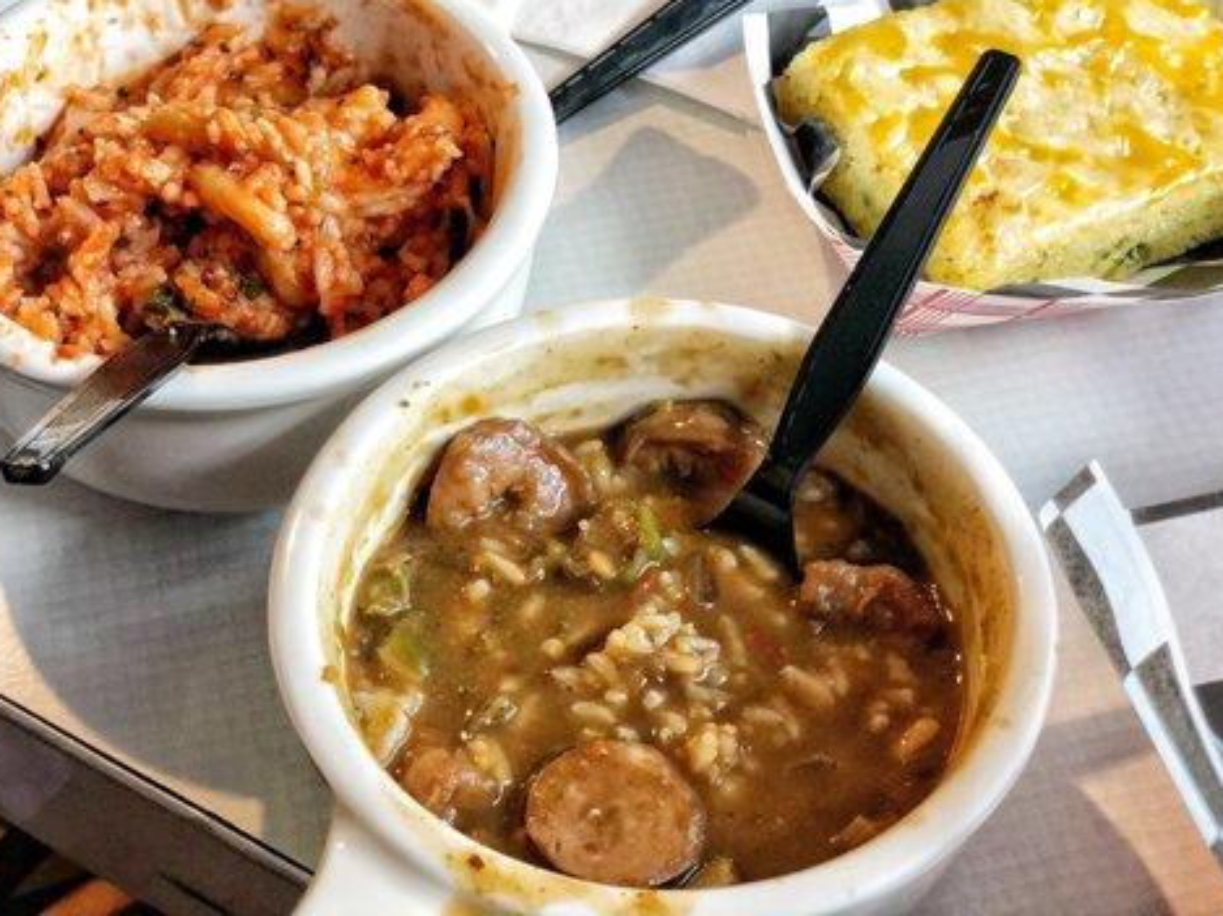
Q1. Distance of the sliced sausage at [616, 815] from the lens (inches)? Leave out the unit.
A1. 16

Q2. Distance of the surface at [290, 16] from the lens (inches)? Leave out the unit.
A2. 21

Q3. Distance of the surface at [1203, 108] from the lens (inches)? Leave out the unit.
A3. 22

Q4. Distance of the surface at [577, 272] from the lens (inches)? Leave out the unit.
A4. 22

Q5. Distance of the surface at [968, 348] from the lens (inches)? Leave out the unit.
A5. 21

